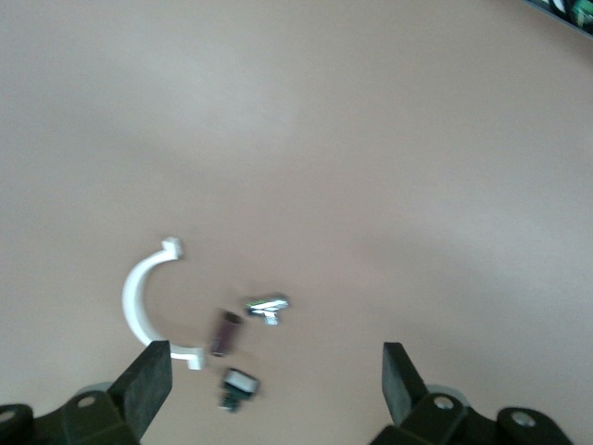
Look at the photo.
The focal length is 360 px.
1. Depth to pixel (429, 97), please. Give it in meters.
~0.47 m.
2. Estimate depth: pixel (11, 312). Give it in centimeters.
~58 cm.
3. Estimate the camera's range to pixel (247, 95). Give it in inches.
~19 in.
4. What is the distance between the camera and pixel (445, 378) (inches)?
~21 in.
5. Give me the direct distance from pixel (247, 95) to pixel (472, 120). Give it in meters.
~0.30 m.
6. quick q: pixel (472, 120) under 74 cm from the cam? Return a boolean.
True
